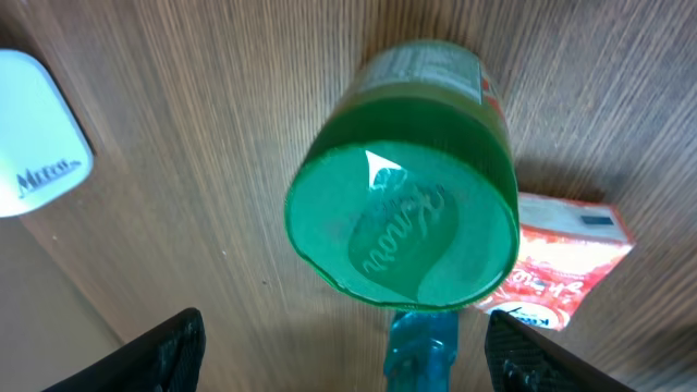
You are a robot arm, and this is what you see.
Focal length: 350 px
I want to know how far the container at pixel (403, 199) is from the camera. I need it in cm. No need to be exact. 9 centimetres
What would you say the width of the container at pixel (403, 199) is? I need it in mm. 56 millimetres
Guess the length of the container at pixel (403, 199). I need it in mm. 94 millimetres
